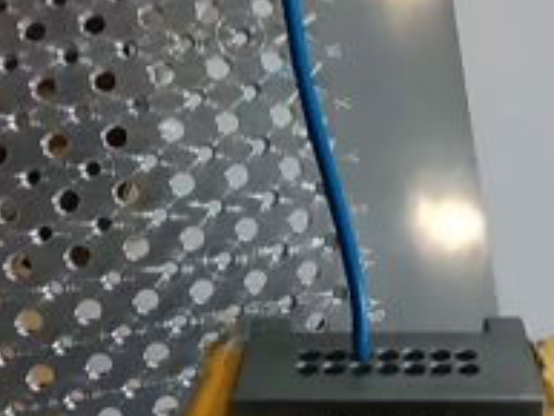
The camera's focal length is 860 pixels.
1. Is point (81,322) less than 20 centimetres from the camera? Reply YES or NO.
NO
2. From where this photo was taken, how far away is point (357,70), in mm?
It's about 325 millimetres away.
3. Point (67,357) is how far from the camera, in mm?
It's about 315 millimetres away.
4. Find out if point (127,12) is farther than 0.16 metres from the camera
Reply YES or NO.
YES
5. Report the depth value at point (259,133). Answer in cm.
The depth is 32.1 centimetres.
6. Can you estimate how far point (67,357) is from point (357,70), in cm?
Close to 14.8 centimetres.
